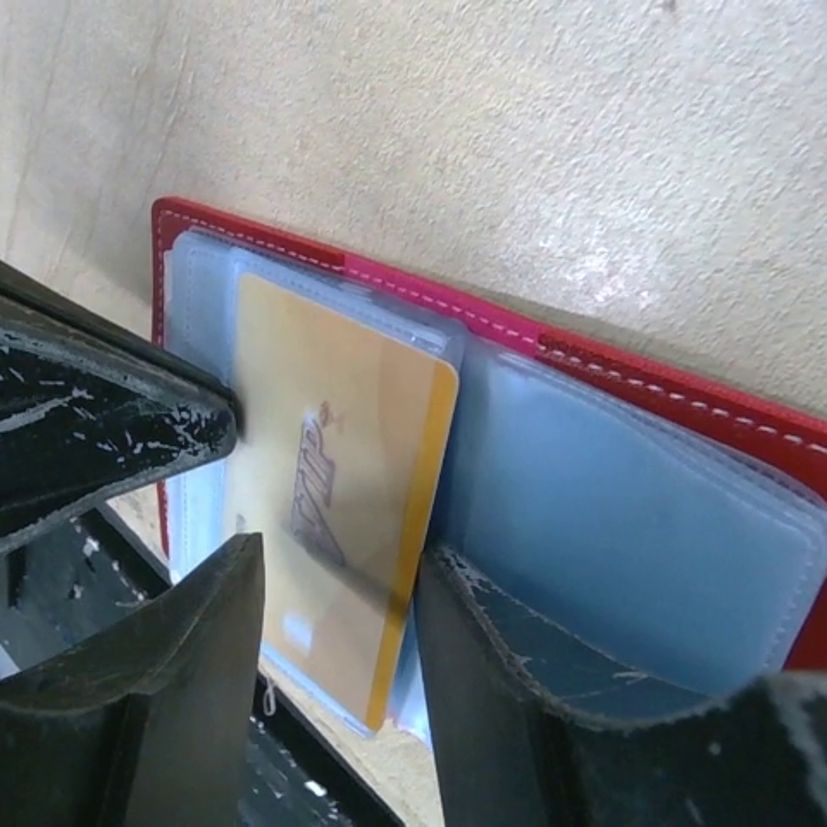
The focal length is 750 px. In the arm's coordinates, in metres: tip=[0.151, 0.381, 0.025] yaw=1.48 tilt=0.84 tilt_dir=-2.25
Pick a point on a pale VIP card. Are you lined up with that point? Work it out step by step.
Pale VIP card: at (345, 391)
Where the gripper would land if lowered straight down: (346, 550)
Gap right in the picture ≈ 0.000 m
Gap up in the picture ≈ 0.034 m
Picture right, in the arm's axes = (cos(yaw), sin(yaw)) = (cos(1.48), sin(1.48)) = (0.091, 0.996)
Picture up, in the arm's axes = (-sin(yaw), cos(yaw)) = (-0.996, 0.091)
Move = gap right × picture right + gap up × picture up = 0.000 × (0.091, 0.996) + 0.034 × (-0.996, 0.091) = (-0.034, 0.003) m
Target = tip + move = (0.151, 0.381) + (-0.034, 0.003) = (0.117, 0.384) m
Distance to move = √((-0.034)² + 0.003²) = 0.034 m
Lined up (within 0.02 m)? 0.034 ≥ 0.02, so no
